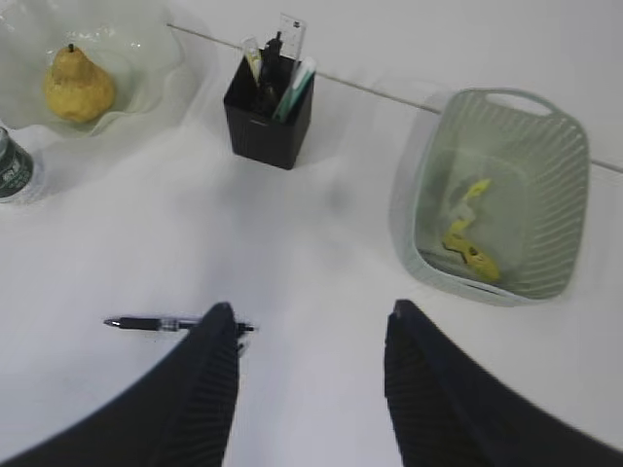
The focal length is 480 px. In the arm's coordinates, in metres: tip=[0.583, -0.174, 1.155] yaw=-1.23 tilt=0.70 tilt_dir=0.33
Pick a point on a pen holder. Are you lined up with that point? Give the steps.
Pen holder: pixel (265, 140)
Where the gripper would land, going straight down: (299, 339)
Gap right in the picture ≈ -0.035 m
Gap up in the picture ≈ 0.206 m
Picture right, in the arm's axes = (cos(yaw), sin(yaw)) = (cos(-1.23), sin(-1.23)) = (0.334, -0.942)
Picture up, in the arm's axes = (-sin(yaw), cos(yaw)) = (0.942, 0.334)
Move = gap right × picture right + gap up × picture up = -0.035 × (0.334, -0.942) + 0.206 × (0.942, 0.334) = (0.182, 0.102) m
Goal = tip + move = (0.583, -0.174) + (0.182, 0.102) = (0.765, -0.072) m
Length of the move = √(0.182² + 0.102²) = 0.209 m
Lined up (within 0.02 m)? 0.209 ≥ 0.02, so no
